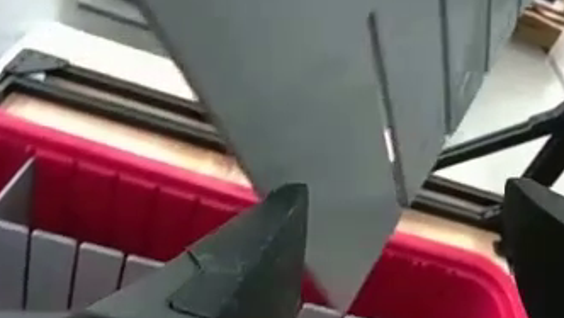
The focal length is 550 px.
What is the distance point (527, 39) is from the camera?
132.91 inches

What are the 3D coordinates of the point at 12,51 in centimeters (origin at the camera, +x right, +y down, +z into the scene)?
(-36.3, -14.8, 79.2)

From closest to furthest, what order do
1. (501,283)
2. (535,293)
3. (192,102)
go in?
(535,293) < (501,283) < (192,102)

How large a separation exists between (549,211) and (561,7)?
376.9cm

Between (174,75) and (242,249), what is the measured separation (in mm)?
799

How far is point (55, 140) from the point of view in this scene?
0.440 metres

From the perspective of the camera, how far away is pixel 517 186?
9.5 centimetres

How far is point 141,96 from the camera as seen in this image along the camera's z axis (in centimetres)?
79.1

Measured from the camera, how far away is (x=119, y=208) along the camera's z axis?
46.2 cm

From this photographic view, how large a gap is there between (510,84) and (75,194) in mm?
2868

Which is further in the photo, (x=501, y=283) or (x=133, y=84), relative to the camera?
(x=133, y=84)

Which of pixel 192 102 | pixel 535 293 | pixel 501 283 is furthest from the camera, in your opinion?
pixel 192 102

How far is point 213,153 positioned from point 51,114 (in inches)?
8.18

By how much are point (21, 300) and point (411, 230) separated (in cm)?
48.4

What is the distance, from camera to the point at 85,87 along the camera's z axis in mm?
784

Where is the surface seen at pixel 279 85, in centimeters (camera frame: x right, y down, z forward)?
(0.0, -1.4, 10.9)

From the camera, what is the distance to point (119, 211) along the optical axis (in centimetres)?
46.3

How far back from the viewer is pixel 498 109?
8.786 ft

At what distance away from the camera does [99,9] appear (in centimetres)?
235.4

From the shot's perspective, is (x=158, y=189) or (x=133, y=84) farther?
(x=133, y=84)

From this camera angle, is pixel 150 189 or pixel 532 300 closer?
pixel 532 300

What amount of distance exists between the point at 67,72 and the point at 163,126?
15.6 centimetres

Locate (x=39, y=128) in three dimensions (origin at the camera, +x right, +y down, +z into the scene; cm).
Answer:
(-18.3, -2.5, 44.7)
